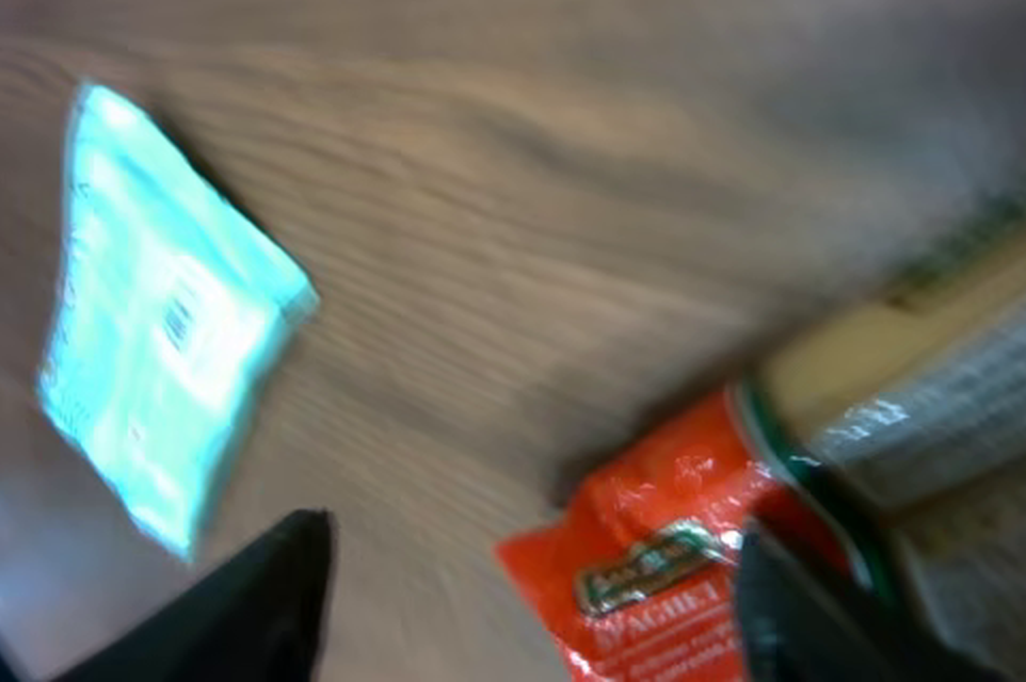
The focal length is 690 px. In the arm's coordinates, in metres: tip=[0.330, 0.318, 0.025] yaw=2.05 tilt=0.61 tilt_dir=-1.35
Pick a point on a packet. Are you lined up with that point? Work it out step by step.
Packet: pixel (188, 297)
Spot straight below the gripper: (608, 477)
Gap right in the picture ≈ -0.125 m
Gap up in the picture ≈ 0.010 m
Picture right, in the arm's axes = (cos(yaw), sin(yaw)) = (cos(2.05), sin(2.05)) = (-0.461, 0.887)
Picture up, in the arm's axes = (-sin(yaw), cos(yaw)) = (-0.887, -0.461)
Move = gap right · picture right + gap up · picture up = -0.125 · (-0.461, 0.887) + 0.010 · (-0.887, -0.461) = (0.049, -0.115) m
Goal = tip + move = (0.330, 0.318) + (0.049, -0.115) = (0.379, 0.203) m
Distance to move = √(0.049² + (-0.115)²) = 0.125 m
Lined up (within 0.02 m)? 0.125 ≥ 0.02, so no
